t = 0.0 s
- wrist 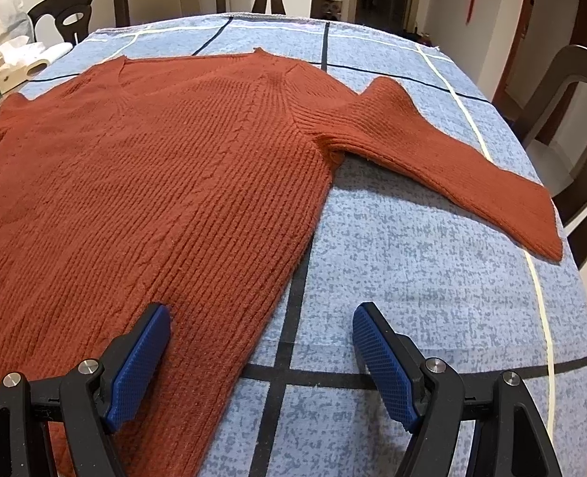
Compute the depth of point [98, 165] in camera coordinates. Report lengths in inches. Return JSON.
{"answer_in": 6.6}
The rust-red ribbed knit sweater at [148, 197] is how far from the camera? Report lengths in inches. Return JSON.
{"answer_in": 6.0}
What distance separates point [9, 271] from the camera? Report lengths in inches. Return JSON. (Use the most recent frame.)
{"answer_in": 4.4}
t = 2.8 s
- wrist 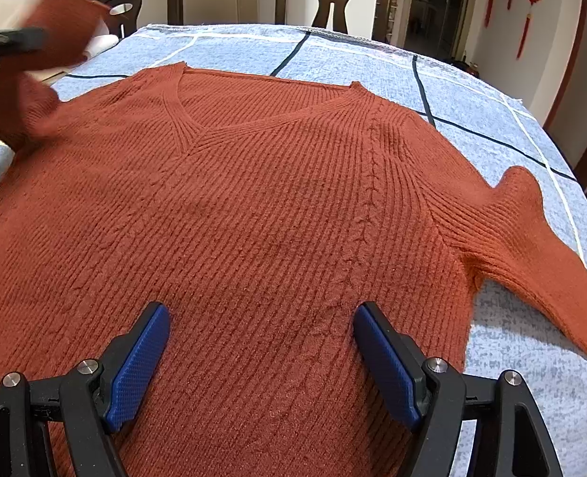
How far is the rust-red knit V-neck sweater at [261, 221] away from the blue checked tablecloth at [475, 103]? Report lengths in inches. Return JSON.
{"answer_in": 13.2}
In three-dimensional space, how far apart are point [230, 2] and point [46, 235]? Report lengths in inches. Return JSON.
{"answer_in": 41.4}
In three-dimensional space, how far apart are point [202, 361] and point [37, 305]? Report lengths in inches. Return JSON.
{"answer_in": 3.7}
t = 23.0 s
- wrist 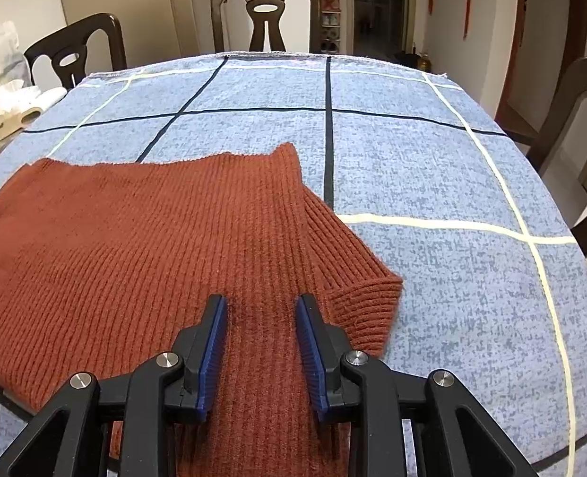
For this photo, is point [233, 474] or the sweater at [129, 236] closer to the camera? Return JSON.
{"answer": "point [233, 474]"}
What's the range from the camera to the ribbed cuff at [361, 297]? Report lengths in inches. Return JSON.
{"answer_in": 5.1}
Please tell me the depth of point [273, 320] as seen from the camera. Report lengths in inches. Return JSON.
{"answer_in": 4.7}
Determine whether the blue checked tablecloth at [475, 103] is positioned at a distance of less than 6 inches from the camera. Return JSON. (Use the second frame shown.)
{"answer": false}
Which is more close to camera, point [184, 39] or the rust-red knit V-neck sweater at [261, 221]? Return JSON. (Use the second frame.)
{"answer": "rust-red knit V-neck sweater at [261, 221]"}
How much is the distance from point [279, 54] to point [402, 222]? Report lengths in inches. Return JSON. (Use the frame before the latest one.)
{"answer_in": 11.2}
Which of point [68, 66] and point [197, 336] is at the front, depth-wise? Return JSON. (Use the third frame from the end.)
{"answer": "point [197, 336]"}
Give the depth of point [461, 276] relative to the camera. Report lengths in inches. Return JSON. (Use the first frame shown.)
{"answer_in": 5.6}
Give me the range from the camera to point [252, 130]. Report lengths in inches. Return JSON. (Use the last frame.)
{"answer_in": 9.9}
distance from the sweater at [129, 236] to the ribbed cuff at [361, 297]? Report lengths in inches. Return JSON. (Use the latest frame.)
{"answer_in": 5.1}
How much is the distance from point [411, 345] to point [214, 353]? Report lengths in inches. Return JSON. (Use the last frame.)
{"answer_in": 3.6}
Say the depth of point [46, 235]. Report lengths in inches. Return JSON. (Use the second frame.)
{"answer_in": 4.9}
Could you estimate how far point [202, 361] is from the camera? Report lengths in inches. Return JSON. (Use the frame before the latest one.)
{"answer_in": 3.9}
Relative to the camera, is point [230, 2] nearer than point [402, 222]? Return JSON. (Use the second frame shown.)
{"answer": false}
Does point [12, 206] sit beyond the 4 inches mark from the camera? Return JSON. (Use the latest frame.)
{"answer": true}
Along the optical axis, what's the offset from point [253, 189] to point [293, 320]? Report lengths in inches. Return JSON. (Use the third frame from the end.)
{"answer_in": -1.3}
